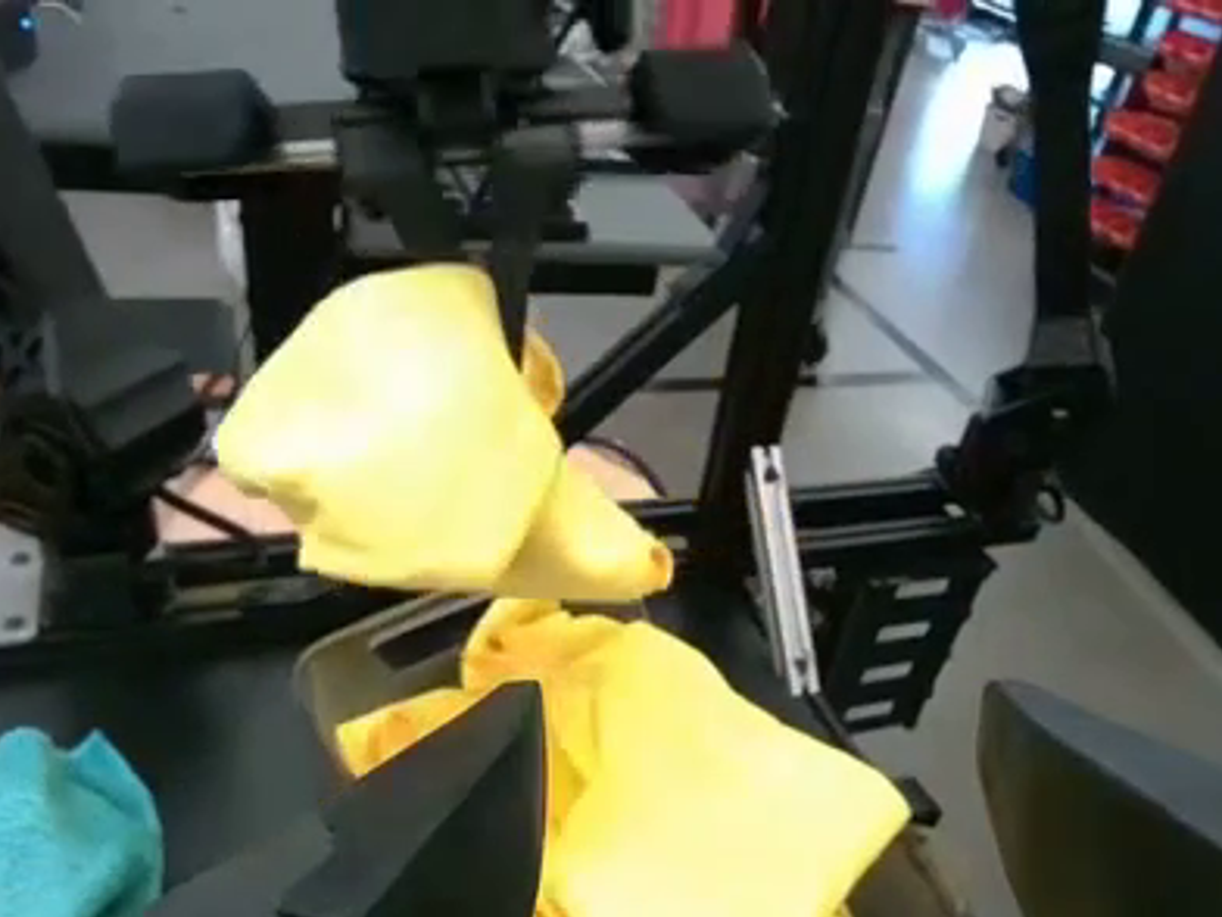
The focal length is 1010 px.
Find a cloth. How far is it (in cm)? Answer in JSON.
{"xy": [388, 431], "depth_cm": 26.9}
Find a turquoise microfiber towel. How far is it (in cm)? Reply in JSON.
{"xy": [4, 846], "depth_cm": 37.4}
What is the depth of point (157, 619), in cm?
53.1
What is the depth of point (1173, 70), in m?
2.655
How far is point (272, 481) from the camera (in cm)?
26.7
